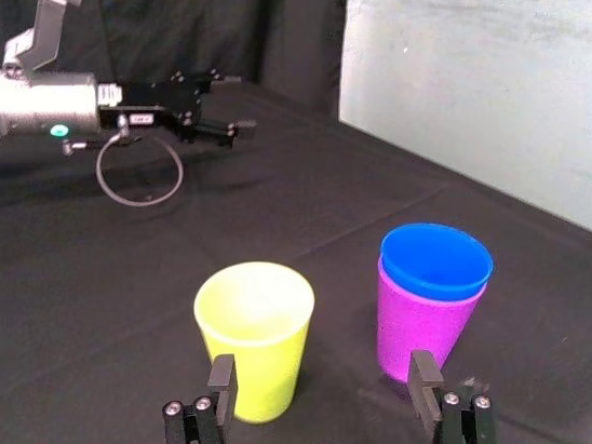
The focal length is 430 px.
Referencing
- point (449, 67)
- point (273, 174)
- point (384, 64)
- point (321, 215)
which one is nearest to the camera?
point (321, 215)

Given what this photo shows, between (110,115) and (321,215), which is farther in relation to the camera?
(321,215)

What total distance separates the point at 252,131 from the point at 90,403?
0.926 feet

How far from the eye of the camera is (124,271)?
0.371 m

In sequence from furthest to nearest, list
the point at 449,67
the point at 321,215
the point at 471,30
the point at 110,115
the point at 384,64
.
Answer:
1. the point at 384,64
2. the point at 449,67
3. the point at 471,30
4. the point at 321,215
5. the point at 110,115

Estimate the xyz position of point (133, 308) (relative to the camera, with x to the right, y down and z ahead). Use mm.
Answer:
(-128, 68, 332)

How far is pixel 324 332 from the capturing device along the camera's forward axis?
1.045 ft

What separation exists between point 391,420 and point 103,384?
187 millimetres

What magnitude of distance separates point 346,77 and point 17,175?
774 mm

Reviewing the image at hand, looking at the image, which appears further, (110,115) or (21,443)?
(110,115)

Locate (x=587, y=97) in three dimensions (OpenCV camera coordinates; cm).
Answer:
(43.8, -18.7, 64.1)

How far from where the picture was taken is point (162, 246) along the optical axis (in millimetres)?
404

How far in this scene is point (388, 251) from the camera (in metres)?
0.265

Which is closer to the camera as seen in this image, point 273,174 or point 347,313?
point 347,313

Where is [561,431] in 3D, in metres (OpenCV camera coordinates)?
(0.163, 0.129, 0.254)

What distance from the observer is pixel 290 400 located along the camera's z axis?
26.0 centimetres

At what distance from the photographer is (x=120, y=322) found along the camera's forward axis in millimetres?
320

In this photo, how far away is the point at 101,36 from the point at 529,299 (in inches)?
30.16

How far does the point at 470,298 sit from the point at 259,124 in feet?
1.705

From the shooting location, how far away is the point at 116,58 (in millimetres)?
775

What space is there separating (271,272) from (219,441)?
0.391 feet

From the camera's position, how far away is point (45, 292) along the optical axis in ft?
1.131

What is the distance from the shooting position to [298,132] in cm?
66.1
